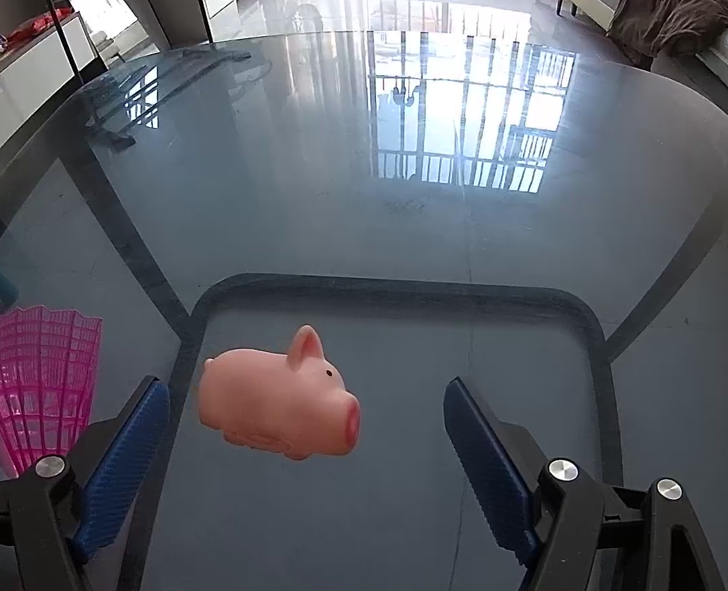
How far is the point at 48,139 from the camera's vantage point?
25.5cm

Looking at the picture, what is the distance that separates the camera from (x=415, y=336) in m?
0.151

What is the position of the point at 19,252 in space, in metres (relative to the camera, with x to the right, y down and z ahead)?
(-0.203, -0.025, 0.181)

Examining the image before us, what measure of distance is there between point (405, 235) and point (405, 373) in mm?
65

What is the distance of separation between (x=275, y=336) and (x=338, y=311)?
26 millimetres

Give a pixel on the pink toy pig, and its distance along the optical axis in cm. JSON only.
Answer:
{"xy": [277, 403], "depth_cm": 10.1}

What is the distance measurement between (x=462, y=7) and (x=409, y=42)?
1.972m

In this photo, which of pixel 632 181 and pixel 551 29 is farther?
pixel 551 29

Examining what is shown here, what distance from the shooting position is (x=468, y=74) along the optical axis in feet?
0.894

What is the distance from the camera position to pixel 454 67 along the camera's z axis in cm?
27.9

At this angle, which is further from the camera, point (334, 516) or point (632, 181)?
point (632, 181)

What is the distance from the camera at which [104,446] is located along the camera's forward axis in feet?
0.242

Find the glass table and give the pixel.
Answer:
(436,202)

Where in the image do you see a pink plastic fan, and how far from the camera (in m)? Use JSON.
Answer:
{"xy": [41, 384], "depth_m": 0.098}

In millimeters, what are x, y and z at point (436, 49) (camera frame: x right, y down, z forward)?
(67, -203, 299)

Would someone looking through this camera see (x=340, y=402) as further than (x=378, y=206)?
No

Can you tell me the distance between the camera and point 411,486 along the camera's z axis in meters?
0.120

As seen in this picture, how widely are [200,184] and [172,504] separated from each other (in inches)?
6.31

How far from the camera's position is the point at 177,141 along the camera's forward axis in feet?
0.752

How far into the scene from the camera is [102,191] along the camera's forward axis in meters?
0.206
